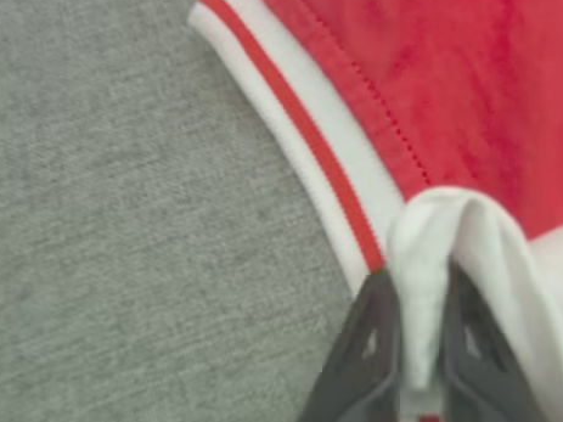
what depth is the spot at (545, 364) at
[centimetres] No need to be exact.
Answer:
I'd say 8 cm.
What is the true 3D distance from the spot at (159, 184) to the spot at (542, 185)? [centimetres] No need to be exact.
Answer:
~7 cm
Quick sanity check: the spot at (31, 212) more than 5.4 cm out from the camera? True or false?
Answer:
true
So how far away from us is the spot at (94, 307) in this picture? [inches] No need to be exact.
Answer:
It's about 4 in away.
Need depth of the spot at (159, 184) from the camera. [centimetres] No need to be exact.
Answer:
It's roughly 12 cm from the lens.
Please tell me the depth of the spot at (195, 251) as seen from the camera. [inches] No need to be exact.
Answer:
The depth is 4 in.
